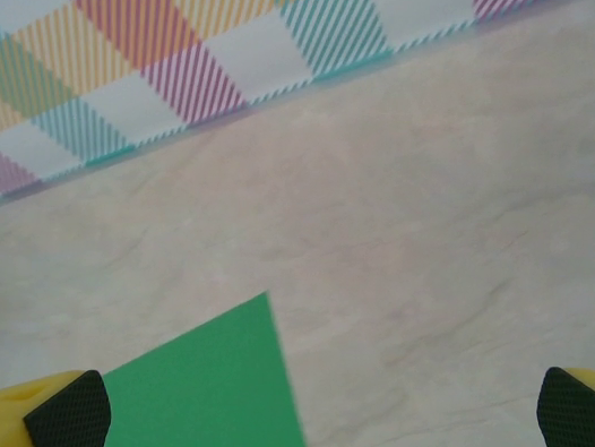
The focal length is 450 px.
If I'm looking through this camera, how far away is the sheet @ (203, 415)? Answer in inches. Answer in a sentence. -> In camera coordinates, the sheet @ (203, 415) has a depth of 13.0 inches.
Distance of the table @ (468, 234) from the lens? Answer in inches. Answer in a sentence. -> The camera depth at the table @ (468, 234) is 12.1 inches.
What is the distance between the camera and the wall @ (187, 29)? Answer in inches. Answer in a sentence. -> Measured from the camera, the wall @ (187, 29) is 17.6 inches away.
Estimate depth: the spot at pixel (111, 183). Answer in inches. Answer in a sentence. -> The spot at pixel (111, 183) sits 21.5 inches from the camera.
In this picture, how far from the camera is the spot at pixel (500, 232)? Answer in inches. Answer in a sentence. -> From the lens, the spot at pixel (500, 232) is about 11.7 inches away.
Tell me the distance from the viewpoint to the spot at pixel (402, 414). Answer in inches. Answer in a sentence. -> The camera depth at the spot at pixel (402, 414) is 10.6 inches.
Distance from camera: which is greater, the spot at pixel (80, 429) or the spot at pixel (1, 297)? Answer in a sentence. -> Comparing how far the spot at pixel (80, 429) and the spot at pixel (1, 297) are from the camera, the farther is the spot at pixel (1, 297).
